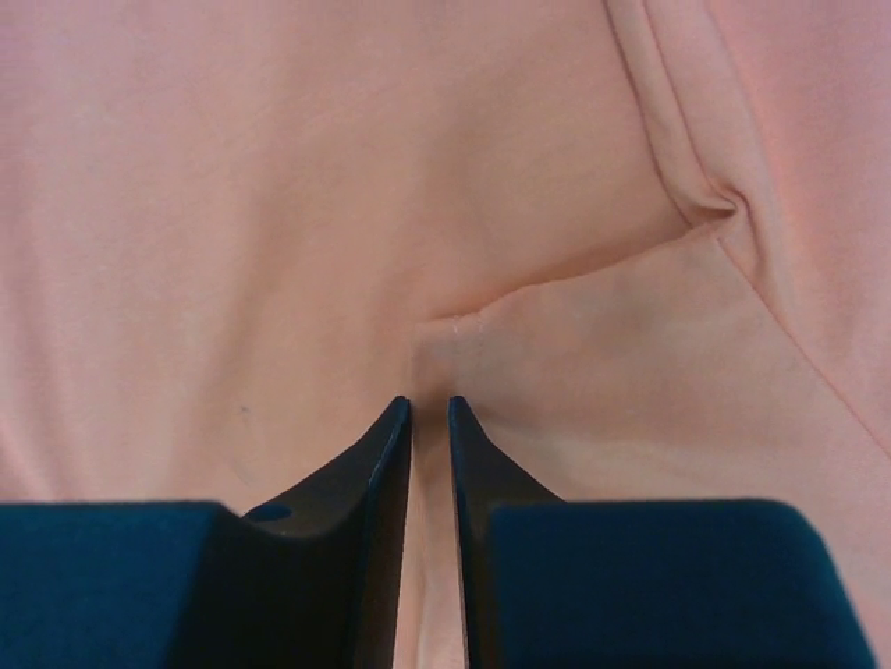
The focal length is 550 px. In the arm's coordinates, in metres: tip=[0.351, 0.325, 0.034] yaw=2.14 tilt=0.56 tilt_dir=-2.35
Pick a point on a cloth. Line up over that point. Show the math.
Cloth: pixel (595, 219)
Going straight down, the gripper lands at: (434, 395)
Gap right in the picture ~ 0.042 m
Gap up in the picture ~ 0.050 m
Picture right, in the arm's axes = (cos(yaw), sin(yaw)) = (cos(2.14), sin(2.14)) = (-0.539, 0.842)
Picture up, in the arm's axes = (-sin(yaw), cos(yaw)) = (-0.842, -0.539)
Move = gap right * picture right + gap up * picture up = 0.042 * (-0.539, 0.842) + 0.050 * (-0.842, -0.539) = (-0.065, 0.008) m
Goal = tip + move = (0.351, 0.325) + (-0.065, 0.008) = (0.286, 0.333) m
Length of the move = sqrt((-0.065)**2 + 0.008**2) = 0.065 m
Lined up already (within 0.02 m)? 0.065 >= 0.02, so no
